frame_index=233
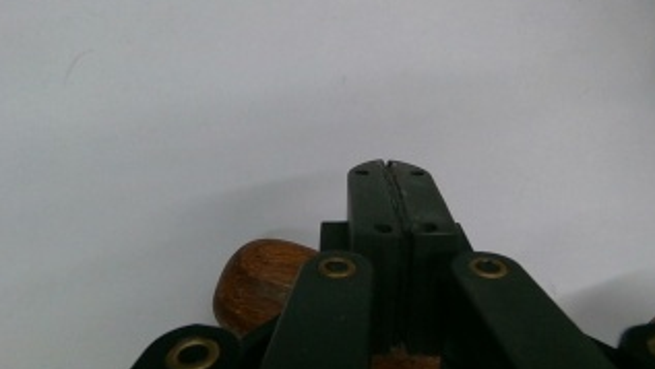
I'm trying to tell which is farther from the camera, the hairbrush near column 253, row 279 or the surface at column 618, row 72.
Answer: The surface at column 618, row 72
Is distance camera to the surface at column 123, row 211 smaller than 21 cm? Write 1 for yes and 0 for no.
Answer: 1
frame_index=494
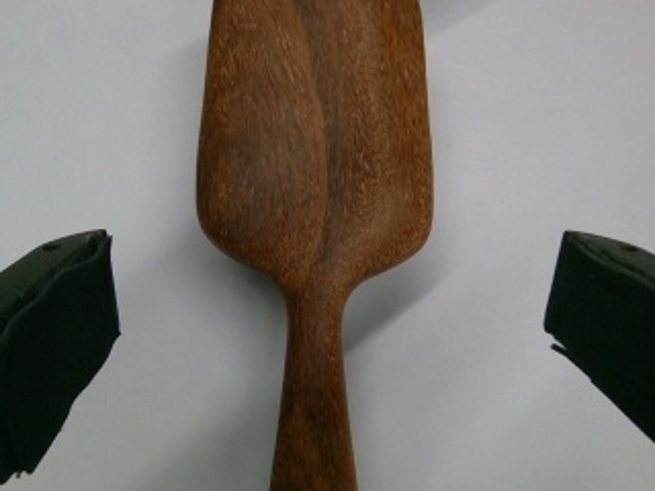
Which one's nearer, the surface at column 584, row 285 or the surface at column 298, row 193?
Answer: The surface at column 584, row 285
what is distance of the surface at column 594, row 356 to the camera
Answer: 8.2 cm
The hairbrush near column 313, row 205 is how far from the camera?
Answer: 14.3 cm
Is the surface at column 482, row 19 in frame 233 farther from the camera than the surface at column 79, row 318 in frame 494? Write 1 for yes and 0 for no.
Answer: 1
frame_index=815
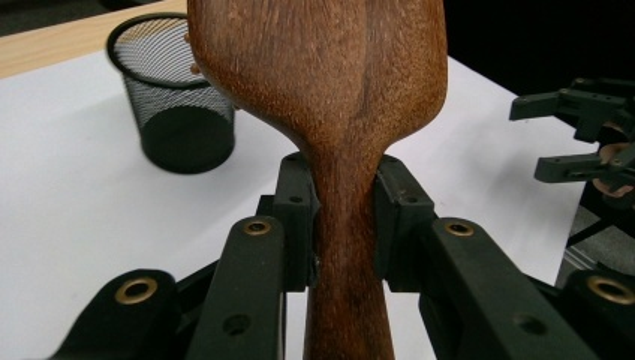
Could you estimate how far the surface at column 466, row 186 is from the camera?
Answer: 35.0 cm
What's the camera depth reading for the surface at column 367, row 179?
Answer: 9.4 cm
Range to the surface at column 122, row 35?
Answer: 22.7 cm
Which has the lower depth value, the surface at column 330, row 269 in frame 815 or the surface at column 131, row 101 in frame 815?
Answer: The surface at column 330, row 269 in frame 815
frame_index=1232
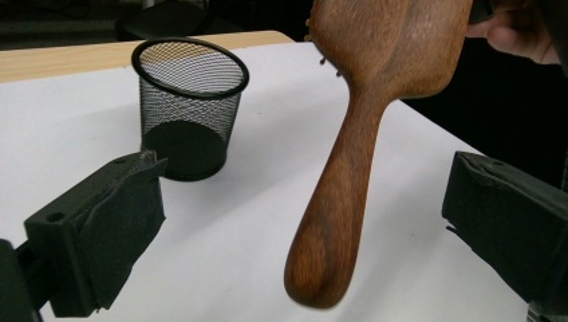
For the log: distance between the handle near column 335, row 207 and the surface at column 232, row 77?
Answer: 17.6 cm
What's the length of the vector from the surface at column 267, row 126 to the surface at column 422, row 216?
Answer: 21.3 cm
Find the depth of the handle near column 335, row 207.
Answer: 12.4 cm
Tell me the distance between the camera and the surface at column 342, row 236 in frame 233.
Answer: 8.6 cm
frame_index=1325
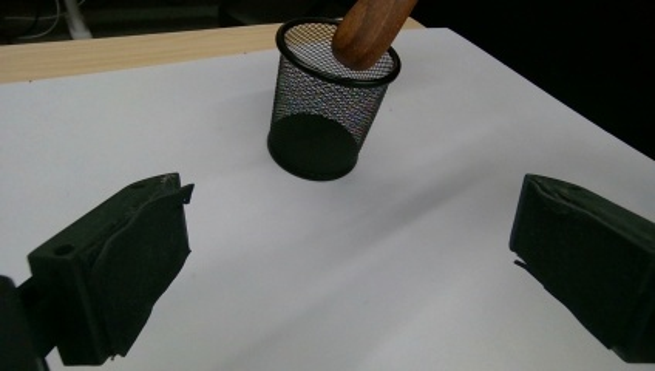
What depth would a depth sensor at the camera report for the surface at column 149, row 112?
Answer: 29.1 cm
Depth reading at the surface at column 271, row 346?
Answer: 19.1 cm
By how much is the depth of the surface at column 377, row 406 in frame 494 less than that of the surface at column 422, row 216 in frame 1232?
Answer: 17.7 cm
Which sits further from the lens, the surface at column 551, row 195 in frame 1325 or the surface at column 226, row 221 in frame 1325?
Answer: The surface at column 226, row 221 in frame 1325
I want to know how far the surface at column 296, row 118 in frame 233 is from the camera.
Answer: 16.2 cm
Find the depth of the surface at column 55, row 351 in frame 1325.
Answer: 16.4 cm
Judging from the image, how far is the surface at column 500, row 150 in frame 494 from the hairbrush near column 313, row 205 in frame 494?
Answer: 11.2 cm
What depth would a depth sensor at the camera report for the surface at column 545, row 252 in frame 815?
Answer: 31.9 cm
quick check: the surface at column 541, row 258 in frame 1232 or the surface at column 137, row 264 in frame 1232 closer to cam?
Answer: The surface at column 541, row 258 in frame 1232
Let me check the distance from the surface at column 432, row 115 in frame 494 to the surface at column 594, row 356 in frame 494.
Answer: 15.5 cm
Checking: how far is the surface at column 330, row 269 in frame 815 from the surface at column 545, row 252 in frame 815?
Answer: 32.8 cm
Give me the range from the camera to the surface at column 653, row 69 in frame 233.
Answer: 19.1 cm
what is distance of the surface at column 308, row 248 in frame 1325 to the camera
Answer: 23.9 cm
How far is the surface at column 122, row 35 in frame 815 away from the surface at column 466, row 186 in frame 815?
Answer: 34.1 cm
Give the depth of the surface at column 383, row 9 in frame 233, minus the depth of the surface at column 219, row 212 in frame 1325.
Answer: -5.4 cm
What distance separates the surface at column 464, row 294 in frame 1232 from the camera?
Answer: 27.7 cm
